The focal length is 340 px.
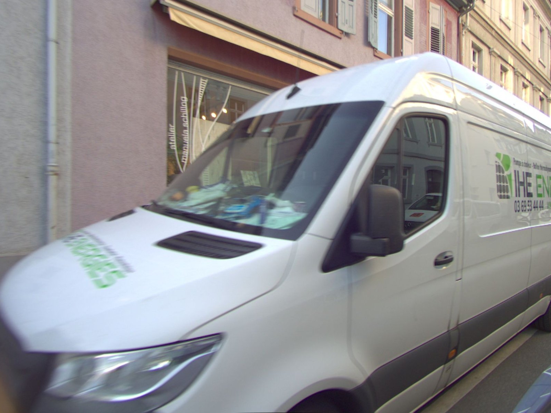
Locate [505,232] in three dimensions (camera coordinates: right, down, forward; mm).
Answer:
(1822, 201, 2690)

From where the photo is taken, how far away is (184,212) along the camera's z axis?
75.7 inches

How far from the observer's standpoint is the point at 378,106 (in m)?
1.81

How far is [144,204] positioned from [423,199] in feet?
6.30

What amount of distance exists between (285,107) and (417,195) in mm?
1014

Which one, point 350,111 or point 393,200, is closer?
point 350,111

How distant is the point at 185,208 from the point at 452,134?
5.59 ft

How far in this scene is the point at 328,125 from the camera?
1804 millimetres

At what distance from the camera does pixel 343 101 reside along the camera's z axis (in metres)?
1.95

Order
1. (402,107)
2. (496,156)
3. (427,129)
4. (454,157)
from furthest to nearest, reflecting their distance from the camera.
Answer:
(496,156) > (427,129) > (454,157) > (402,107)

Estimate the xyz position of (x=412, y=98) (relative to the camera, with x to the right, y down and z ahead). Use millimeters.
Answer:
(686, -516, 1693)

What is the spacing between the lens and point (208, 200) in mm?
1906

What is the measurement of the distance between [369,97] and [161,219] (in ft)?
4.13

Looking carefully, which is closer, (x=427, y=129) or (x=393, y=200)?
(x=393, y=200)

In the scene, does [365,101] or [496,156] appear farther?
[496,156]

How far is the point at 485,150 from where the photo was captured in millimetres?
2518

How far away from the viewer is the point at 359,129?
1721 mm

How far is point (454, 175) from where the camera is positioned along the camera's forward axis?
6.93 feet

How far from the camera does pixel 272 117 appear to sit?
225 centimetres

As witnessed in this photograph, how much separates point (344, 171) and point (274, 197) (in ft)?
1.34

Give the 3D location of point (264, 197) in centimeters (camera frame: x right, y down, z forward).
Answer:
(-6, -5, 189)

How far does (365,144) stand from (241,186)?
774 millimetres

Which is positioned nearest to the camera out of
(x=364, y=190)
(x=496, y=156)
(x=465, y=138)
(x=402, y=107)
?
(x=364, y=190)
